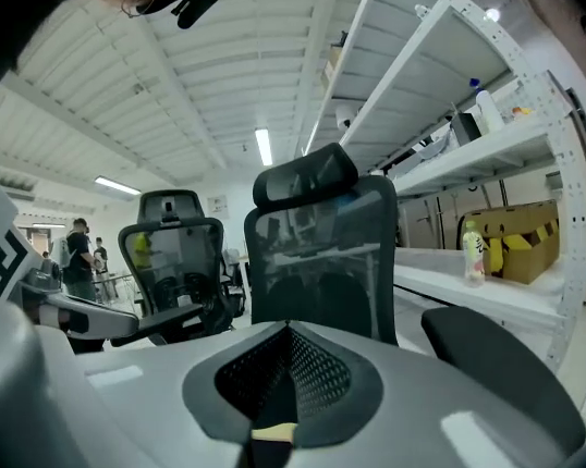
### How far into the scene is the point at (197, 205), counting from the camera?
About 0.769 meters.

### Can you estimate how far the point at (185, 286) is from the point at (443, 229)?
That's roughly 1.970 meters.

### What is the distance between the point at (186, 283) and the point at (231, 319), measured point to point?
Roughly 0.304 meters in a straight line.

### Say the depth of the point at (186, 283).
Roughly 0.715 meters.

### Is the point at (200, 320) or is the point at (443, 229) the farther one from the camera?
the point at (443, 229)

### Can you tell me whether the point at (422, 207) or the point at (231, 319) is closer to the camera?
The point at (231, 319), by the look of it.

